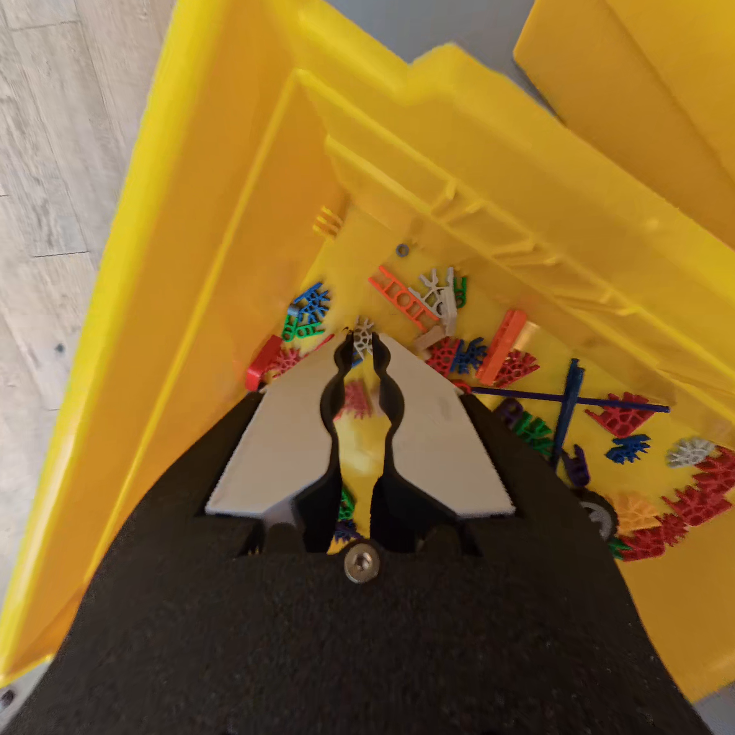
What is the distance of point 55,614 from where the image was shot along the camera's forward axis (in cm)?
11.4

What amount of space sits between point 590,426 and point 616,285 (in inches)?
4.87

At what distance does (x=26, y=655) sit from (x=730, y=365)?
0.775ft

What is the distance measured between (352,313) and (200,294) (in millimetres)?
83

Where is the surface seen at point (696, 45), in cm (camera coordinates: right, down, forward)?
(7.5, -7.3, 7.0)

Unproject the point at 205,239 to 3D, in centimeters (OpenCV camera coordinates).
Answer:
(-3.7, -2.9, 7.1)

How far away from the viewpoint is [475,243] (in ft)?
0.32

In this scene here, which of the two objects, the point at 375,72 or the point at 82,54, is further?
the point at 82,54

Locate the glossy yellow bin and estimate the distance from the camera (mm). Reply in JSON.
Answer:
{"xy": [222, 222], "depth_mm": 73}

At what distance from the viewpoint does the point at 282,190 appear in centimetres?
8.8

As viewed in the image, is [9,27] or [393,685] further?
[9,27]

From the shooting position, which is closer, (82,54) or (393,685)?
(393,685)

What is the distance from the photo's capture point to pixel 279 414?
89 millimetres

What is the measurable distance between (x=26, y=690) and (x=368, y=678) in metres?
2.81

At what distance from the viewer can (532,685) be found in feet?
0.13

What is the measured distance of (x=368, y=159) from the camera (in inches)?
3.47

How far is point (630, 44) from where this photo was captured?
0.268 ft

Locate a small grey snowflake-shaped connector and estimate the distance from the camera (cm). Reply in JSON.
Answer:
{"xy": [363, 337], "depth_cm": 15.5}

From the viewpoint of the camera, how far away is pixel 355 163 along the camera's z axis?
9.3cm
